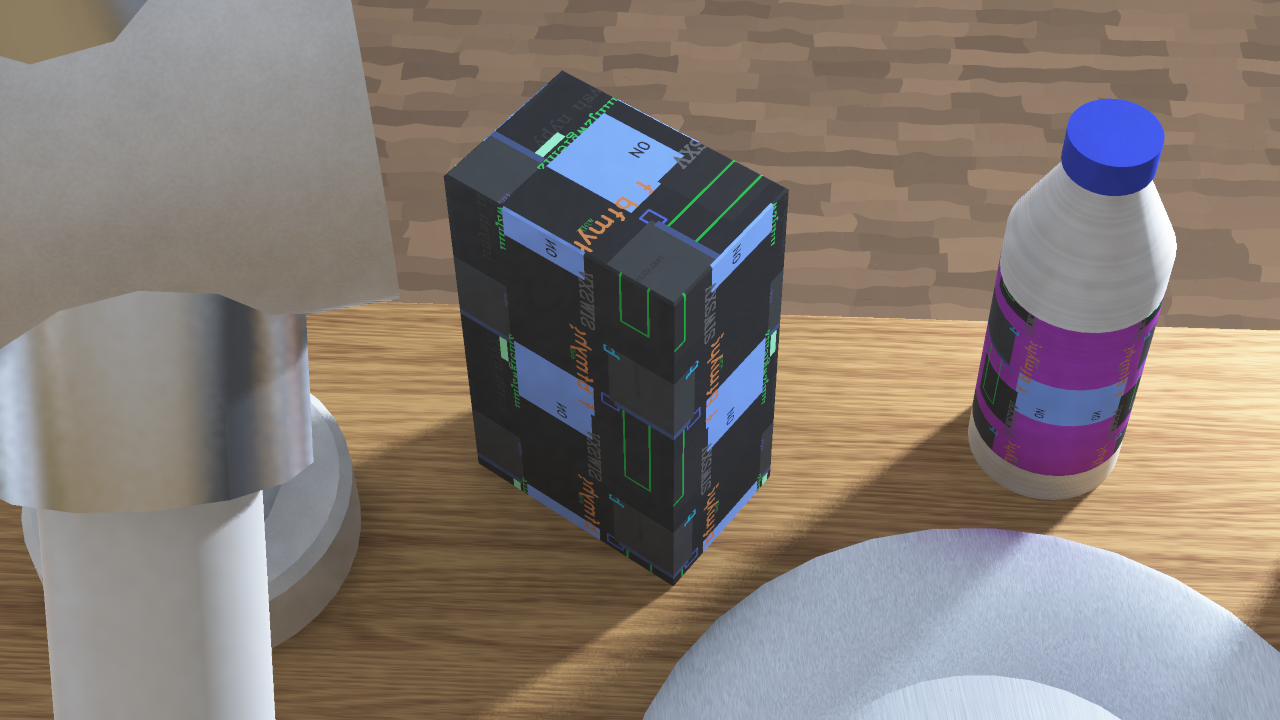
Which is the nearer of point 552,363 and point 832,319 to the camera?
point 552,363

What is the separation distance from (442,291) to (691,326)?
1.303 metres

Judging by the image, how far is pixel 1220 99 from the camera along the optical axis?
2.061m

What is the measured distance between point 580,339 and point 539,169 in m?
0.056

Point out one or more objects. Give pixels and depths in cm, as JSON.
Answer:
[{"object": "bottle", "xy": [1074, 308], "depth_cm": 66.9}]

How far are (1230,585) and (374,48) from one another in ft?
5.010

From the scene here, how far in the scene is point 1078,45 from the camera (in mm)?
2113

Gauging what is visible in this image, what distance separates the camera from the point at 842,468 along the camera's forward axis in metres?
0.761

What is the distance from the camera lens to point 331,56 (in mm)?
370

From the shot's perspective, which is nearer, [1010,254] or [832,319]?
[1010,254]

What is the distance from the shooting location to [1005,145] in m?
2.024

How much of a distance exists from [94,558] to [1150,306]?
0.390m

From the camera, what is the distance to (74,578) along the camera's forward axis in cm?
40.9

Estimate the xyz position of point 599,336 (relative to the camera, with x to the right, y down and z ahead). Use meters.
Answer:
(-0.013, -0.007, 0.648)

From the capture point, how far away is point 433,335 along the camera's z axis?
0.803m

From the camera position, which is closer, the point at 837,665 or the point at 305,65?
the point at 305,65

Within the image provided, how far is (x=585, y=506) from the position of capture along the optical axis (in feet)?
2.398

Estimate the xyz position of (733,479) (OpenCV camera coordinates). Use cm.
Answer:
(3.3, 4.2, 72.6)
